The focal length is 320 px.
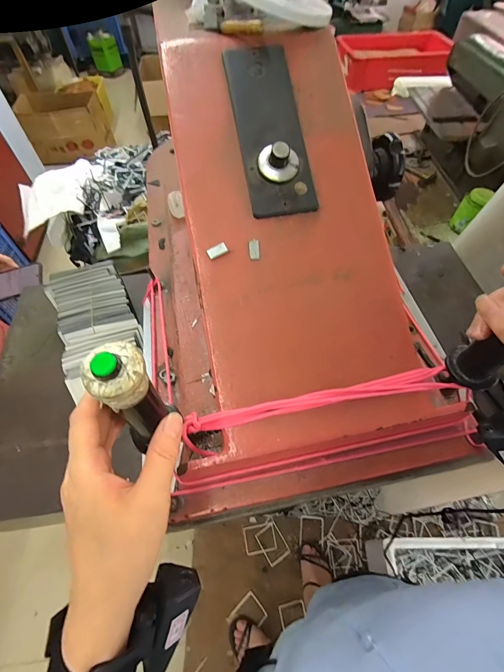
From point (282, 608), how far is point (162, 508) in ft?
3.68

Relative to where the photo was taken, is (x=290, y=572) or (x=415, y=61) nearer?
(x=290, y=572)

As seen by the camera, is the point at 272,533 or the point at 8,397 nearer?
the point at 8,397

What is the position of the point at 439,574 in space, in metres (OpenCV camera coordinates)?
(0.579, 0.737, 1.004)

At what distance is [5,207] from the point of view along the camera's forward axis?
1722 mm

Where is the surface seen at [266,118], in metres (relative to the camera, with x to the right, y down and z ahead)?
(0.016, -0.234, 0.349)

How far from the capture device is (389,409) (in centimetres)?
32.3

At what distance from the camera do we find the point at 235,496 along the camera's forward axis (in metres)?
0.33

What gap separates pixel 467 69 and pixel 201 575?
193.9 cm

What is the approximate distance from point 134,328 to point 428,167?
1349 millimetres

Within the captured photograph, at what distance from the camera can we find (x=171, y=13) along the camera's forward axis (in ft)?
1.47

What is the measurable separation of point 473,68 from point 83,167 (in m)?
1.37

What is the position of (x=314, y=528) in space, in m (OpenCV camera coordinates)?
(0.225, 0.694, 1.170)

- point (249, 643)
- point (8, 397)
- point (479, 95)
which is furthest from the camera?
point (479, 95)

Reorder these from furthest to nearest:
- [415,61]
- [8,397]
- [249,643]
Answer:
[415,61], [249,643], [8,397]

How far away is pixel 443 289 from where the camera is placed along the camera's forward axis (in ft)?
2.06

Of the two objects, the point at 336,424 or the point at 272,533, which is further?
the point at 272,533

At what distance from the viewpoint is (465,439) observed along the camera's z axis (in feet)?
1.17

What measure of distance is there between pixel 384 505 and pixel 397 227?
1003mm

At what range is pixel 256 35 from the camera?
0.36m

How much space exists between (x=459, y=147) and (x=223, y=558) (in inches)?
64.79

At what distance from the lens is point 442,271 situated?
65.8cm

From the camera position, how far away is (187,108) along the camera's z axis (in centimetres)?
35.0
